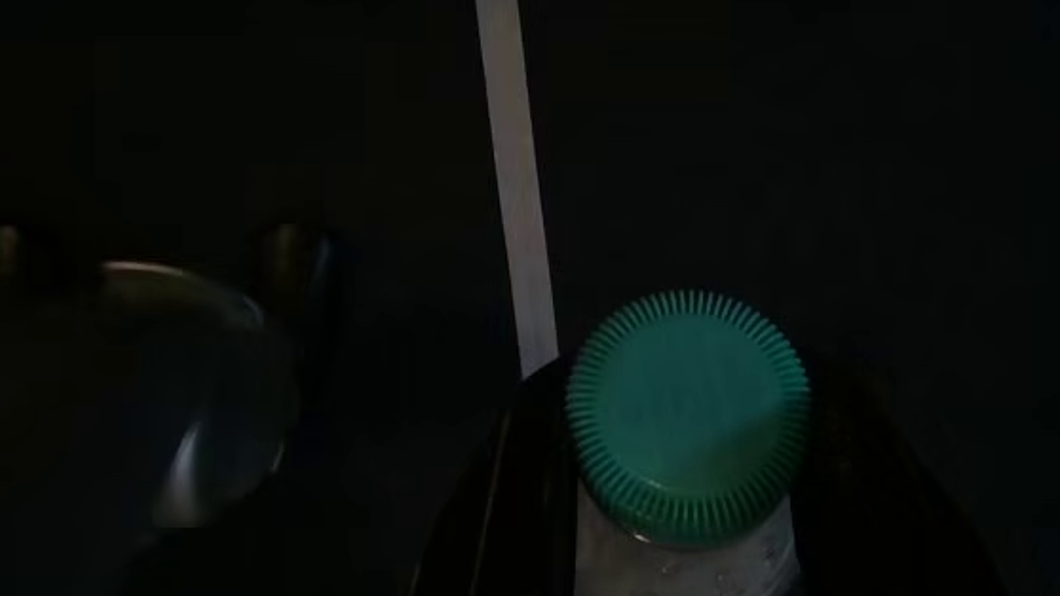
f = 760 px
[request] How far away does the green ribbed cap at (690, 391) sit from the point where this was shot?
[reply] Estimated at 3.3in.
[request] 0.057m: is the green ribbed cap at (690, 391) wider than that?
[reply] No
